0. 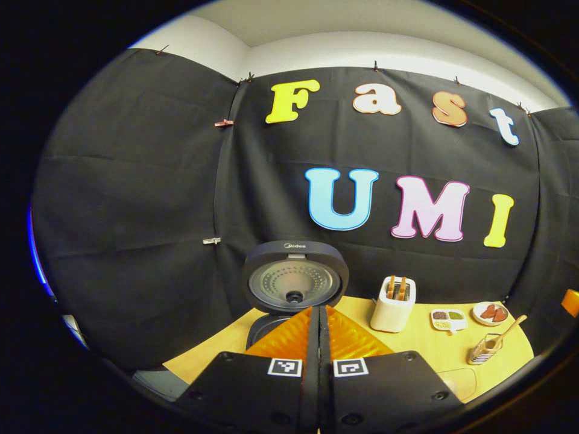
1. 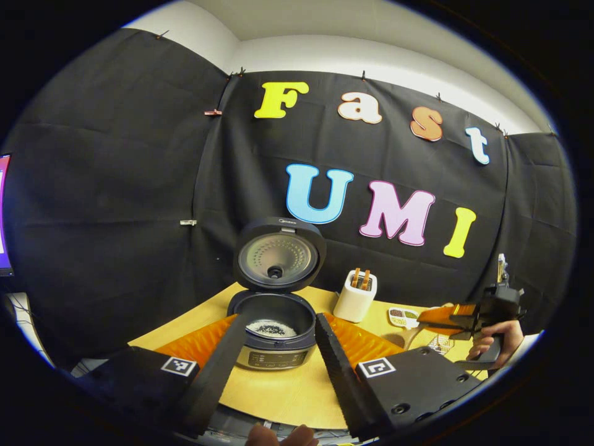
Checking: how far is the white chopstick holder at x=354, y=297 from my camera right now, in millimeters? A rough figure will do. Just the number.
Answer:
656
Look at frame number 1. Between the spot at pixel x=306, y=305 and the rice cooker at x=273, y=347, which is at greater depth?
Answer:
spot at pixel x=306, y=305
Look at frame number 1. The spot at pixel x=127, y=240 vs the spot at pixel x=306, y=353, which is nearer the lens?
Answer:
spot at pixel x=306, y=353
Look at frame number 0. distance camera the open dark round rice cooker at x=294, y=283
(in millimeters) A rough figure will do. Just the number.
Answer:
424
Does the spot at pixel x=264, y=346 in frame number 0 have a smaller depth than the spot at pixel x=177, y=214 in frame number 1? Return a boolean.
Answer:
true
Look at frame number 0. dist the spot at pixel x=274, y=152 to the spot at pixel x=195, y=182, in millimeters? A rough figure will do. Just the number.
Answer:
447
